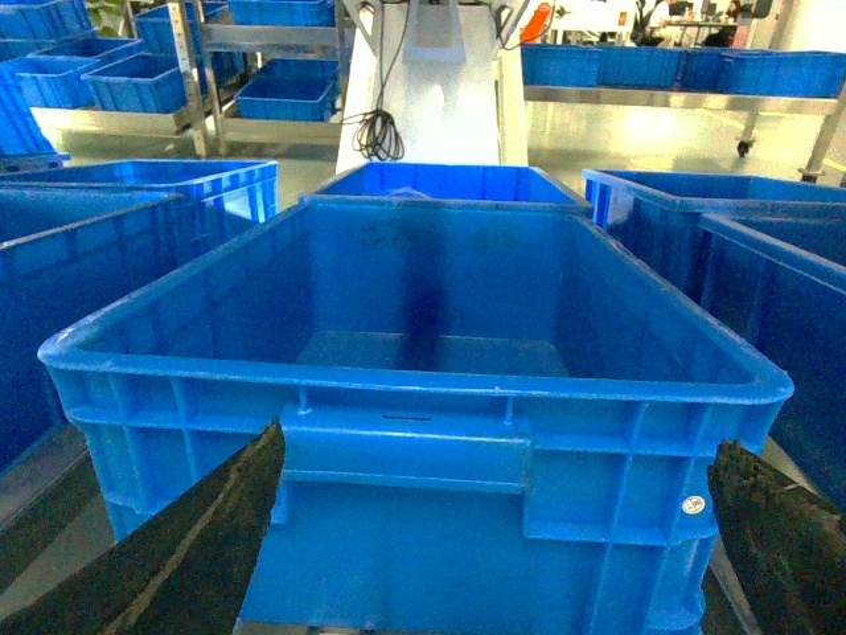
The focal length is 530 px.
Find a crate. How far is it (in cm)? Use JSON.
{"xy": [497, 459], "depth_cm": 21.0}
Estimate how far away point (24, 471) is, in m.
0.375
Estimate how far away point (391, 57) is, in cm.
124.1
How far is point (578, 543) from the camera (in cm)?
24.1
